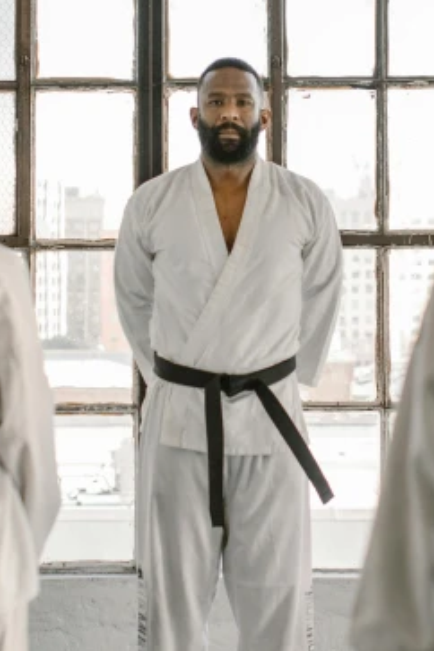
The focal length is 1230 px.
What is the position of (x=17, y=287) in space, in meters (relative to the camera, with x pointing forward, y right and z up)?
(1.69, -0.27, 0.05)

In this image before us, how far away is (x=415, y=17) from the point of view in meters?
3.74

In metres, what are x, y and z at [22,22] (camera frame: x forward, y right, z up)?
(3.69, -0.58, 0.90)

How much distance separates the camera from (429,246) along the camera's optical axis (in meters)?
3.74

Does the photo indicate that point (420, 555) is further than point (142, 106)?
No

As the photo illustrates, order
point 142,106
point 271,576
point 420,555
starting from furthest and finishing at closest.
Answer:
point 142,106
point 271,576
point 420,555

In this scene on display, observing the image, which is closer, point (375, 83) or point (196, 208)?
point (196, 208)

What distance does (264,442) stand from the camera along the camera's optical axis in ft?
9.91

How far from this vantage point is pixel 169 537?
9.98 feet

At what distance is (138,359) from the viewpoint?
10.9 ft

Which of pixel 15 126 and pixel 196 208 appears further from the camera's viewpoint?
pixel 15 126

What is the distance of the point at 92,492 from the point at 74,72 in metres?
1.27

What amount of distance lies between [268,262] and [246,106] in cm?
41

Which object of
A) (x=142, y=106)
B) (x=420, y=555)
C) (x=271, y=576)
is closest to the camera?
(x=420, y=555)

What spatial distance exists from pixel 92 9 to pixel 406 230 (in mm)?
1154

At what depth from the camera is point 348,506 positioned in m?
3.70

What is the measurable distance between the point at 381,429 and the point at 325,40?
3.89 feet

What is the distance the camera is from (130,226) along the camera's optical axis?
321 centimetres

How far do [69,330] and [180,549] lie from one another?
0.95 meters

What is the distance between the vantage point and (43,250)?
12.2ft

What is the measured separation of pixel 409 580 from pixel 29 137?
278 cm

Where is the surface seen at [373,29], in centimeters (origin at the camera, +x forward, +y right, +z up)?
(373, 47, 89)

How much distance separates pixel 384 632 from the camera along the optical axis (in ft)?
3.76
